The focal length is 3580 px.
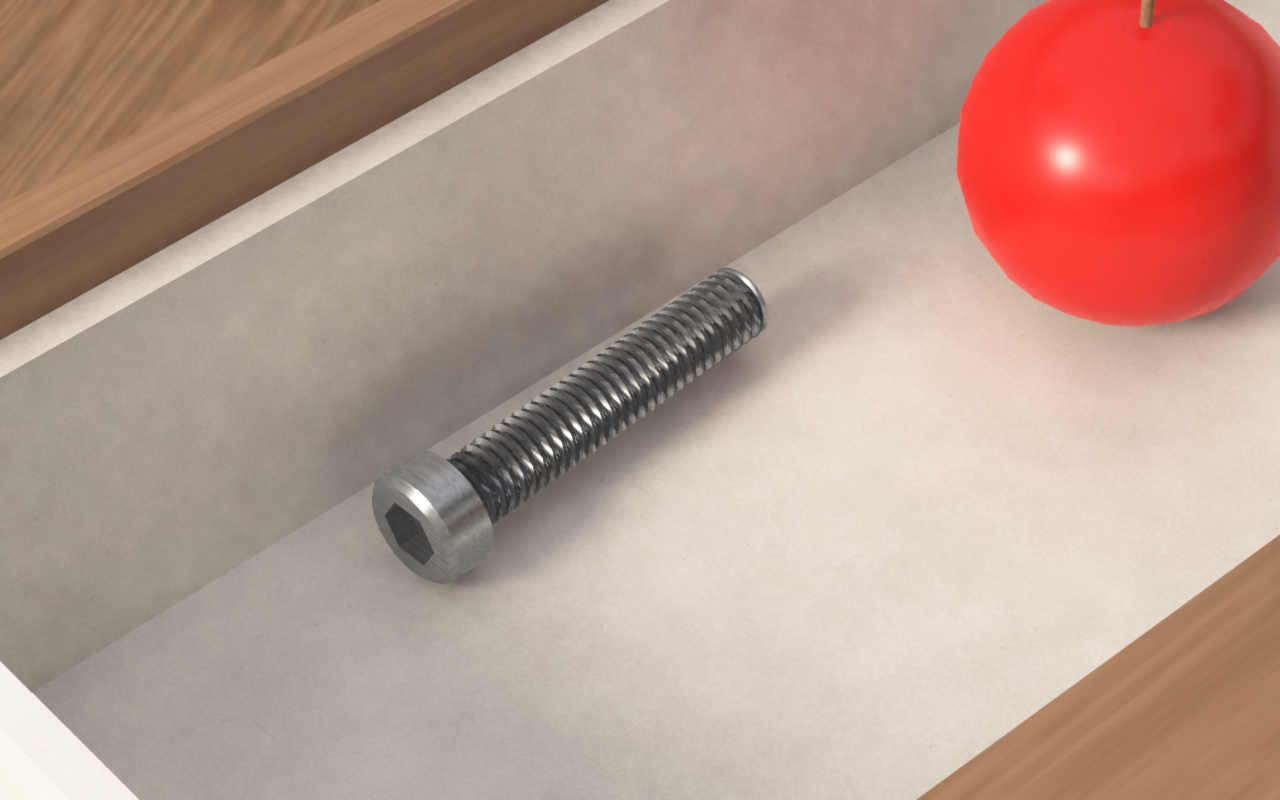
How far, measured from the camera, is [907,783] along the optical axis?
0.659 meters

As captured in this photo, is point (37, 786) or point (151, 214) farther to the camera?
point (151, 214)

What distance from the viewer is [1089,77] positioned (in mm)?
703

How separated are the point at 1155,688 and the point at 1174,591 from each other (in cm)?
17.0

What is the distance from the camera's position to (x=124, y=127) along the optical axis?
288.7 centimetres

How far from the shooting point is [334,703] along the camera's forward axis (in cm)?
67.7

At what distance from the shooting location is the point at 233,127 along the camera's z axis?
648 mm

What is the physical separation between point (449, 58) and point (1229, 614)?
21.3cm

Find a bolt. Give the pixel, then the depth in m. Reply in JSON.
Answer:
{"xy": [557, 429], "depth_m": 0.702}

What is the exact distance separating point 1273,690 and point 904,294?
0.242 metres

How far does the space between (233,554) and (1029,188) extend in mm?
172

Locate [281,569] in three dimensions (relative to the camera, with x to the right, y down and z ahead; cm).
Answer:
(-7.0, 3.3, 70.2)

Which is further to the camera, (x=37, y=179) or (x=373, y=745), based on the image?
(x=37, y=179)

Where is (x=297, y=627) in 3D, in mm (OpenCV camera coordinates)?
(-66, 44, 691)

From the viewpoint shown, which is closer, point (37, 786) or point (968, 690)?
point (37, 786)

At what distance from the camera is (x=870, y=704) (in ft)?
2.208

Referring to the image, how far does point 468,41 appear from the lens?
26.72 inches

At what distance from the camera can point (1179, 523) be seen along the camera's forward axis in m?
0.704
